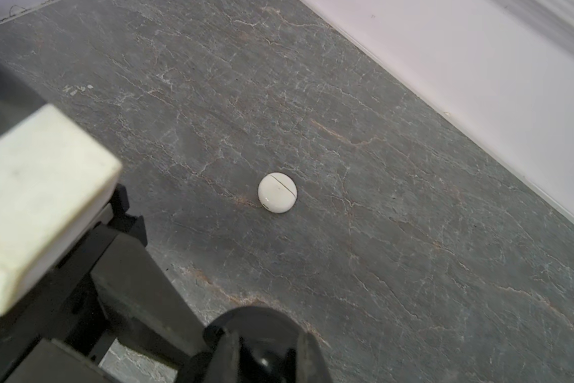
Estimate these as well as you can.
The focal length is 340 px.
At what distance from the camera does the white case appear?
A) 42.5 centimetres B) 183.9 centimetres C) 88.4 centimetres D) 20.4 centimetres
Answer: A) 42.5 centimetres
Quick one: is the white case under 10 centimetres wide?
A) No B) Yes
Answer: B) Yes
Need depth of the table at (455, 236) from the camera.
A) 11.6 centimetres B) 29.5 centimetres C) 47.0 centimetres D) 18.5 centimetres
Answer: C) 47.0 centimetres
